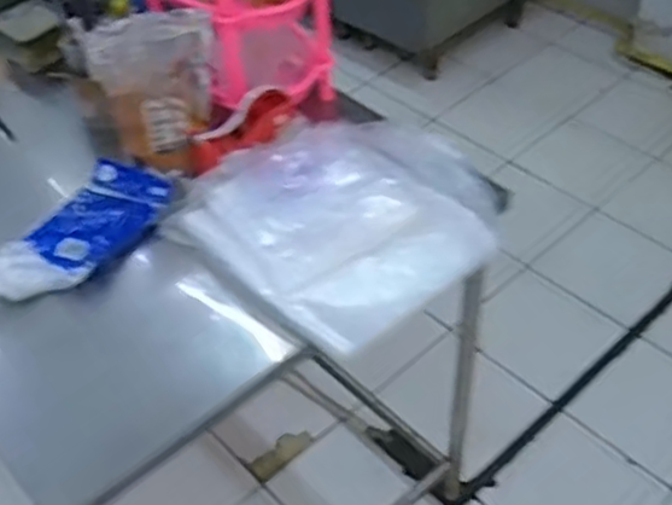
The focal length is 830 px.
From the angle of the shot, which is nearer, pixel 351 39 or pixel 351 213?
pixel 351 213

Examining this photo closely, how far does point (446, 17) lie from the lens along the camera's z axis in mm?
2609

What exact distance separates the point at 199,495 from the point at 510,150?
1315mm

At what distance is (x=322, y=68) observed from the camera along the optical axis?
1255 millimetres

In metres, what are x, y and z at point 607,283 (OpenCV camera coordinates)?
(0.680, 0.077, 2.114)

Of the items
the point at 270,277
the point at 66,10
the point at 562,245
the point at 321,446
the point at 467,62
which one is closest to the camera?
the point at 270,277

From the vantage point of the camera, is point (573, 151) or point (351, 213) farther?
point (573, 151)

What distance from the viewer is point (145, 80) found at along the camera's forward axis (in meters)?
1.063

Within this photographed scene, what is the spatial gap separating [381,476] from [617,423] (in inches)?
21.23

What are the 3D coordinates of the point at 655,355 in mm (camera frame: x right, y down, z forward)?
(738, 238, 1953)

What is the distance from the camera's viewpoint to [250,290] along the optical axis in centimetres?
99.7

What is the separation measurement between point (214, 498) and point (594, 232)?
3.934 feet

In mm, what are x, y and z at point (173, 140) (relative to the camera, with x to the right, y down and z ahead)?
(-220, -151, 1112)

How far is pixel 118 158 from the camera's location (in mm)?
1144

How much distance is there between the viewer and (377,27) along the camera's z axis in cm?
256.6

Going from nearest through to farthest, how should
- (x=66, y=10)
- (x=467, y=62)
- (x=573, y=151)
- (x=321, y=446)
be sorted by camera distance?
(x=66, y=10) < (x=321, y=446) < (x=573, y=151) < (x=467, y=62)

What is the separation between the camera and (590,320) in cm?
209.5

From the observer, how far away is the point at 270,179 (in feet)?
3.497

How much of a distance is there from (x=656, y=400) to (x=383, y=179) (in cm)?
111.5

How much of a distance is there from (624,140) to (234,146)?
1.638 meters

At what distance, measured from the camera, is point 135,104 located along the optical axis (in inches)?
43.55

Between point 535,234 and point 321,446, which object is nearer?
point 321,446

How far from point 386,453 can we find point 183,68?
3.343 ft
